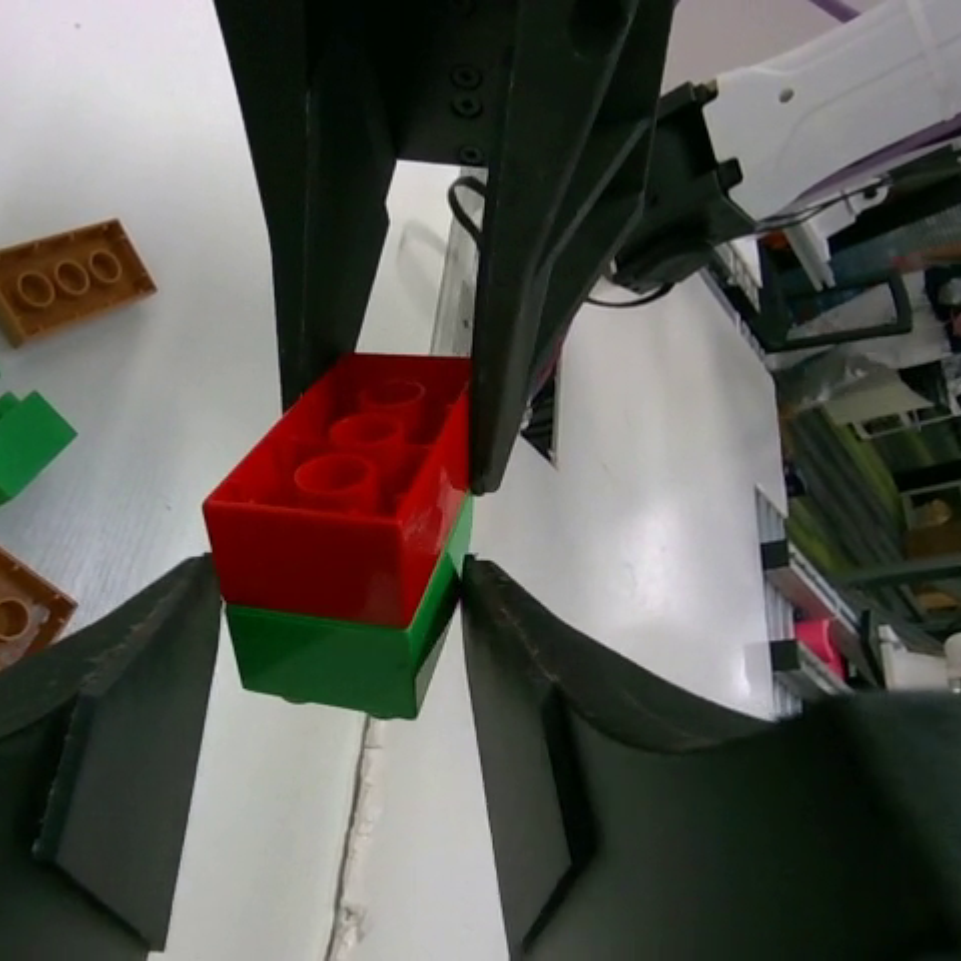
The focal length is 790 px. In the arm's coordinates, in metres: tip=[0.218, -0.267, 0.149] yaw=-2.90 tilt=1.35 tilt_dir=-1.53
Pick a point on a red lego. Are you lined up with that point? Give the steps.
Red lego: at (345, 481)
Going straight down, the gripper lands at: (336, 579)
Gap right in the picture ≈ -0.017 m
Gap up in the picture ≈ 0.008 m
Picture right, in the arm's axes = (cos(yaw), sin(yaw)) = (cos(-2.90), sin(-2.90)) = (-0.971, -0.239)
Picture up, in the arm's axes = (-sin(yaw), cos(yaw)) = (0.239, -0.971)
Move = gap right × picture right + gap up × picture up = -0.017 × (-0.971, -0.239) + 0.008 × (0.239, -0.971) = (0.018, -0.004) m
New position = tip + move = (0.218, -0.267) + (0.018, -0.004) = (0.236, -0.271) m
Length of the move = √(0.018² + (-0.004)²) = 0.018 m
Lined up (within 0.02 m)? 0.018 < 0.02, so yes
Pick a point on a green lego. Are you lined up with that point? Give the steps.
Green lego: at (335, 651)
Going straight down, the gripper lands at: (336, 579)
Gap right in the picture ≈ -0.015 m
Gap up in the picture ≈ -0.018 m
Picture right, in the arm's axes = (cos(yaw), sin(yaw)) = (cos(-2.90), sin(-2.90)) = (-0.971, -0.239)
Picture up, in the arm's axes = (-sin(yaw), cos(yaw)) = (0.239, -0.971)
Move = gap right × picture right + gap up × picture up = -0.015 × (-0.971, -0.239) + (-0.018) × (0.239, -0.971) = (0.010, 0.021) m
New position = tip + move = (0.218, -0.267) + (0.010, 0.021) = (0.228, -0.246) m
Length of the move = √(0.010² + 0.021²) = 0.023 m
Lined up (within 0.02 m)? 0.023 ≥ 0.02, so no
